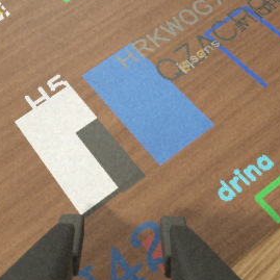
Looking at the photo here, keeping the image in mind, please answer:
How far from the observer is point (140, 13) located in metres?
0.204

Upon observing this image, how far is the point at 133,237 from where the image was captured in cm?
16.1

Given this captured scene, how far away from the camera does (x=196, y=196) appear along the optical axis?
0.544ft

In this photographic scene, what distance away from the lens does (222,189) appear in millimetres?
166

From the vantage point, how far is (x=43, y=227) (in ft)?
0.544

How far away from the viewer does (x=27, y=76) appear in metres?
0.195
